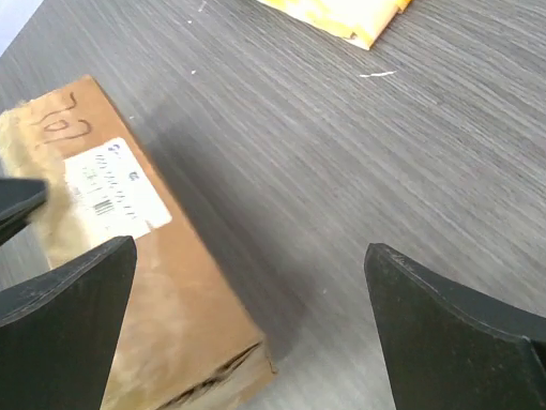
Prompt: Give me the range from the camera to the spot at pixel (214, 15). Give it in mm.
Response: 364 mm

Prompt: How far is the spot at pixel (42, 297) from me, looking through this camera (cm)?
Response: 8.9 cm

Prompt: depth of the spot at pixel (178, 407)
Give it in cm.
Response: 19.4 cm

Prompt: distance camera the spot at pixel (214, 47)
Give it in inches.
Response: 13.9 in

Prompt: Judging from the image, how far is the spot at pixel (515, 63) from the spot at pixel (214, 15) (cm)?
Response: 24.1 cm

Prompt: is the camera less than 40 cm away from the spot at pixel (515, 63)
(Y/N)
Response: Y

